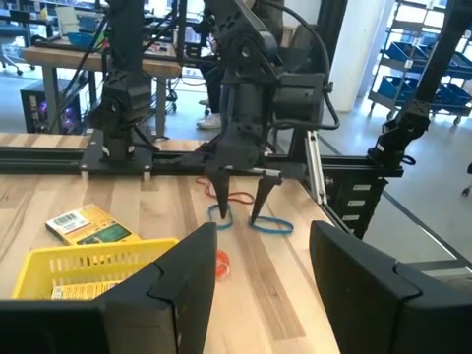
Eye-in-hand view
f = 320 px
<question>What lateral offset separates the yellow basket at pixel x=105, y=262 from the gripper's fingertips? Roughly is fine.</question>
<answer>left: 6 in</answer>
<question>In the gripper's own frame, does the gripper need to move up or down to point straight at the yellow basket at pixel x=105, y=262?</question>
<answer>down</answer>
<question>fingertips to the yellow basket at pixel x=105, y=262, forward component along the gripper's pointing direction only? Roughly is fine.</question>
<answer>8 in</answer>
